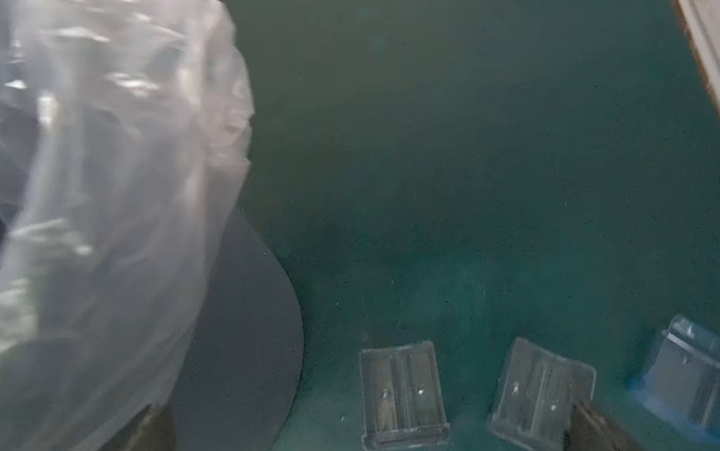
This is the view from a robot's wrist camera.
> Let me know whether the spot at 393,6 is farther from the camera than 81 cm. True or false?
false
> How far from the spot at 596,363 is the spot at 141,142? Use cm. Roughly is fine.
34 cm
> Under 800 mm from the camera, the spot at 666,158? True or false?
true
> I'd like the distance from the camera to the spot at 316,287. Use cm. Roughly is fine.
38 cm
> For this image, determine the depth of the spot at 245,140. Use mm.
143 mm
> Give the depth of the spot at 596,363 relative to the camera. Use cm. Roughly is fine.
34 cm
